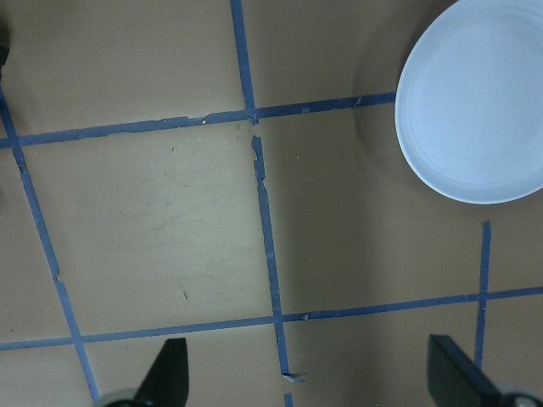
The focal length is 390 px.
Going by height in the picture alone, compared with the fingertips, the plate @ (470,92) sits higher.
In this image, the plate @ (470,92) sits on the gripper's right.
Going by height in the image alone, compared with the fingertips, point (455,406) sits lower.
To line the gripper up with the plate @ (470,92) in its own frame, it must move 5.6 inches up.
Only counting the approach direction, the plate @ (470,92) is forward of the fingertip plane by 9.5 inches.
